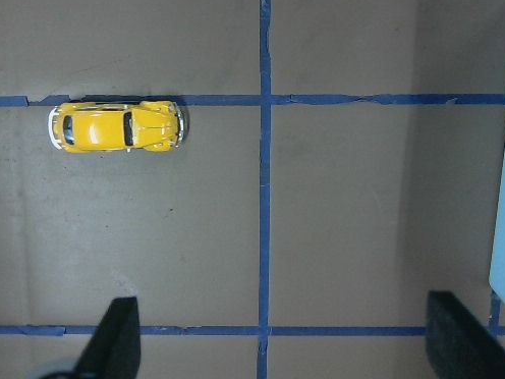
(1) Within the frame, could more equal-width items be lined up side by side to the left of the yellow beetle car than to its right?
Solution: No.
(2) Which word, left or right, makes 'the yellow beetle car is not to the ___ of the gripper' false from the camera's view?
Solution: Left.
